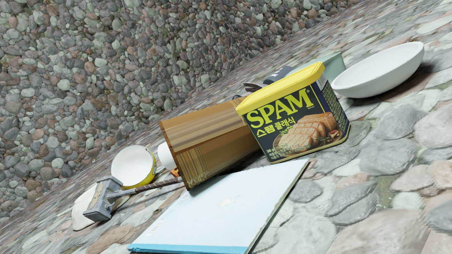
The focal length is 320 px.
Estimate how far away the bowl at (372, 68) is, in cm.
53.9
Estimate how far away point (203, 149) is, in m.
0.516
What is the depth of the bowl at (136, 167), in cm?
85.0
